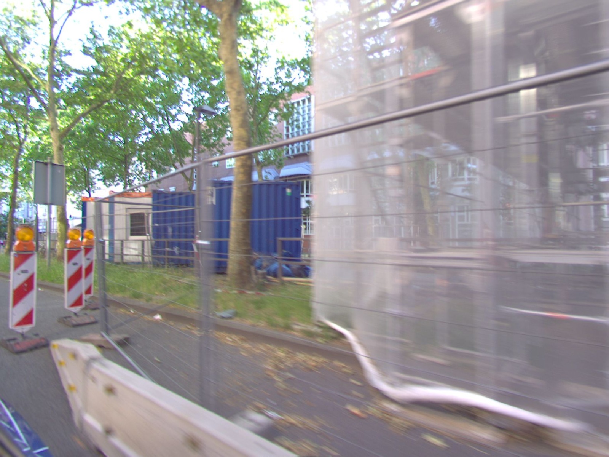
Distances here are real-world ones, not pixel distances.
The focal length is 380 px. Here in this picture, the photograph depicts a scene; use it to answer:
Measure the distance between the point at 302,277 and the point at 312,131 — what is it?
7.94 m

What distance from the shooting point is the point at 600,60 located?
3.36ft

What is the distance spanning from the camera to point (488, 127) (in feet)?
8.91

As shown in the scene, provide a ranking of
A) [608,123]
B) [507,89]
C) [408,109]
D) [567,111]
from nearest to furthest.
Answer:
[507,89], [408,109], [567,111], [608,123]

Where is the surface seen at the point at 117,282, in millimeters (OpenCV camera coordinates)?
(-4762, 1347, 9768)

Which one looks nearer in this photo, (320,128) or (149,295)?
(320,128)

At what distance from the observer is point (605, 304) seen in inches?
101

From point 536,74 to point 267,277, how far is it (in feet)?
28.1

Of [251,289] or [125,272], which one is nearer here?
[251,289]

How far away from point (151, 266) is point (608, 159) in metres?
12.4

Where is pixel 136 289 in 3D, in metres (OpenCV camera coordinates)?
(-4.17, 1.46, 9.48)

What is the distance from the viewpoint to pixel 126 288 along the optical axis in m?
9.99

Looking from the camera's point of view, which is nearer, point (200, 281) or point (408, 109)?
point (408, 109)

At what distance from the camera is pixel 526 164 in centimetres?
330

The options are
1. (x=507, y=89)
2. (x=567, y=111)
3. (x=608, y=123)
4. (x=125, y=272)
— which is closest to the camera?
(x=507, y=89)

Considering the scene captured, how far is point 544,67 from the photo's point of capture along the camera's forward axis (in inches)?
41.0

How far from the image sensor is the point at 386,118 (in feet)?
4.56

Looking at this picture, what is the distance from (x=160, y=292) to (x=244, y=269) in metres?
2.86

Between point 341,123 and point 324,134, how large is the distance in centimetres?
25

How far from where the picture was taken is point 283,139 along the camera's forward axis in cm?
161

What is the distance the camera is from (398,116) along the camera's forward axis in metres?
1.33

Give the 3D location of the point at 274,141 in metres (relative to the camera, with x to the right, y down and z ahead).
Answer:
(-0.14, -0.38, 1.71)

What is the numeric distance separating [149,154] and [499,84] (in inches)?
1401
